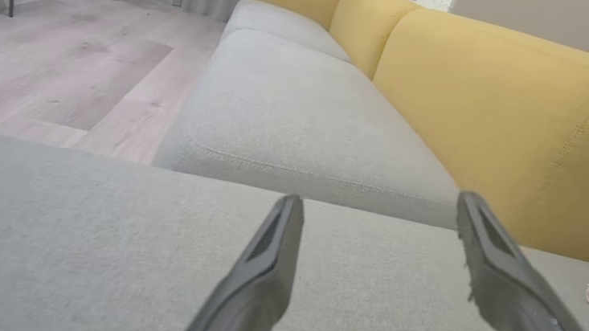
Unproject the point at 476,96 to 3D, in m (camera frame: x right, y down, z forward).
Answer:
(0.422, -0.165, 0.861)

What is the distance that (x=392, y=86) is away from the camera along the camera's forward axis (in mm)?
1392

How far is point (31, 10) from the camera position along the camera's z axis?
2.14 metres

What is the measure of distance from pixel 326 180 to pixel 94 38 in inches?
71.21

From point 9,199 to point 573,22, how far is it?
4.261 ft

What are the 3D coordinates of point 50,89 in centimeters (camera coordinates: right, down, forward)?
(-77.2, -24.4, 142.3)

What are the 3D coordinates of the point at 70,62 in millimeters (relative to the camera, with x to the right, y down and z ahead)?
(-842, -394, 1682)

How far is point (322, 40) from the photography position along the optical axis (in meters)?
1.97

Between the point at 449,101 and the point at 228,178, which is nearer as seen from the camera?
the point at 228,178

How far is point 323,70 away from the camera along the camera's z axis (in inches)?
48.14

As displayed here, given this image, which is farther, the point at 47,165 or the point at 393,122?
the point at 393,122

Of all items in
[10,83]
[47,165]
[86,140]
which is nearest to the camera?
[47,165]

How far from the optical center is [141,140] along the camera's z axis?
1279 millimetres

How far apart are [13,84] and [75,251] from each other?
1.31 m

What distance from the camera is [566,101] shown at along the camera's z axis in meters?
0.61

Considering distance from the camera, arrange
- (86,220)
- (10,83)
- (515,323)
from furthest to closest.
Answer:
(10,83)
(86,220)
(515,323)

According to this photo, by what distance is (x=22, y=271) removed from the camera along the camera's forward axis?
28.4cm

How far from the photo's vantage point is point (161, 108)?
1.54 metres

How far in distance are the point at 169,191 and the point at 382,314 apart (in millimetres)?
237

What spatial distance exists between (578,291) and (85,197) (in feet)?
1.79

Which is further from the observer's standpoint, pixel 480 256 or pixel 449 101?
pixel 449 101

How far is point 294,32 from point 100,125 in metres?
0.90

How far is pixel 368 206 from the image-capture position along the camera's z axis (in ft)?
2.13
